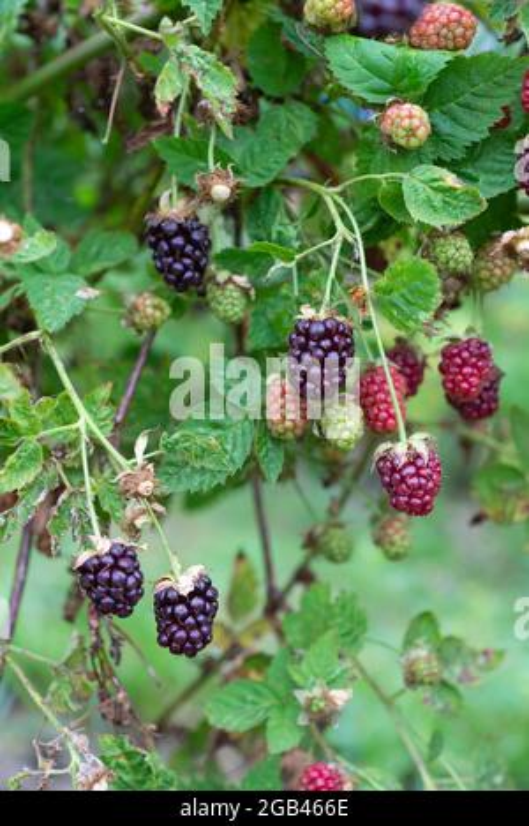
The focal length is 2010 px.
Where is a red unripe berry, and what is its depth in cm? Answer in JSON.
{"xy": [381, 398], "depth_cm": 67.4}
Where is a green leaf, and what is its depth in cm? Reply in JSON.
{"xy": [383, 67], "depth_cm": 67.0}
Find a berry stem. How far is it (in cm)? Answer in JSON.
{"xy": [374, 317], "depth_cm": 65.8}
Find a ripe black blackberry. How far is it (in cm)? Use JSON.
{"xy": [186, 612], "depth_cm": 63.7}
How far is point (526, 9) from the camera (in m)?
0.669
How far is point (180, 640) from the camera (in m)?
0.634
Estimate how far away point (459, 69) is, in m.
0.682
